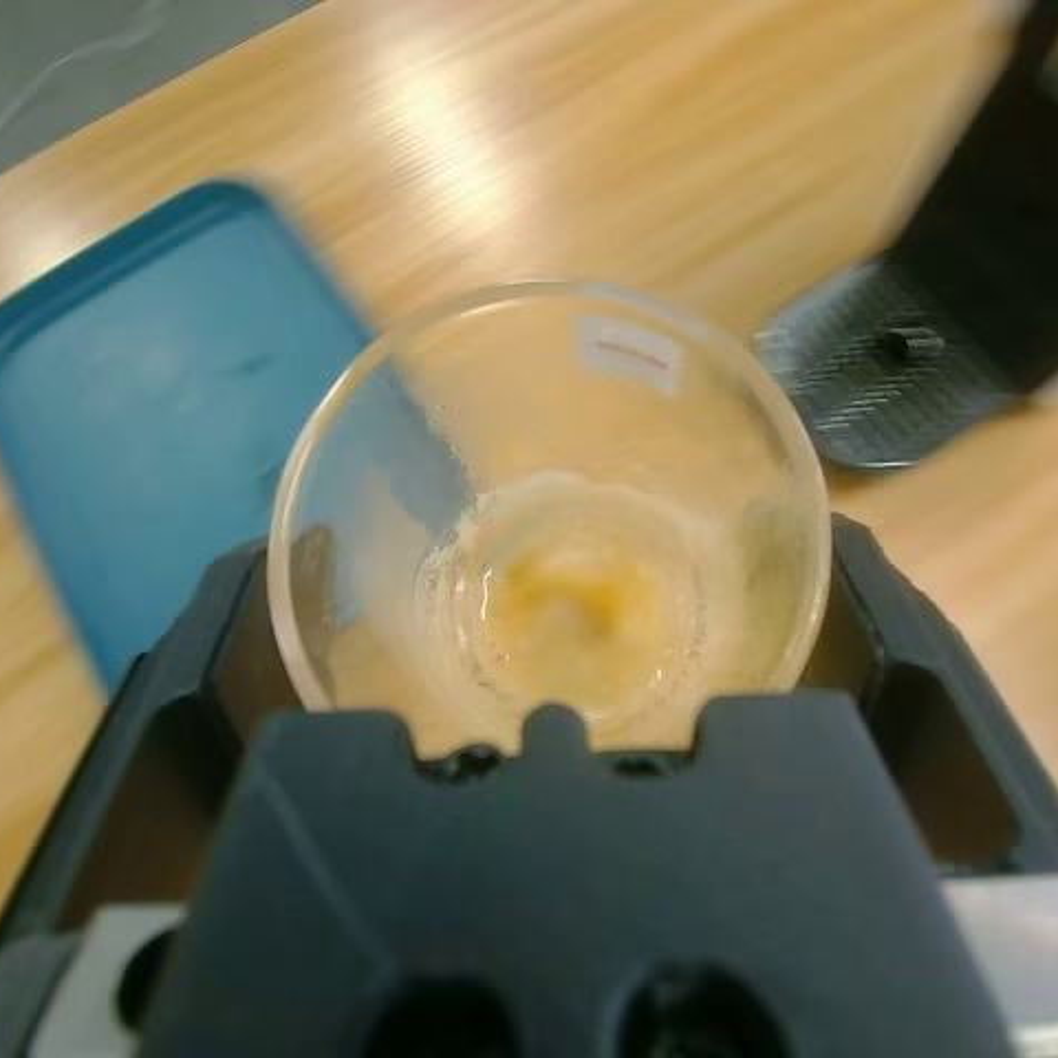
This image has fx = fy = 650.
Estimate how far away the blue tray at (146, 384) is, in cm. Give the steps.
Real size ≈ 17.0 cm
Opposite edges: (22, 517), (349, 307)
Size in pixels = √((349 − 22)² + (517 − 307)²) = 389 px
Depth = focal length × real size ÷ size in pixels = 650 × 17.0 ÷ 389 = 28.4 cm
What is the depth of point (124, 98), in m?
1.33
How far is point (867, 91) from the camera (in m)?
0.33
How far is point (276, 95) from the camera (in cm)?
34.8
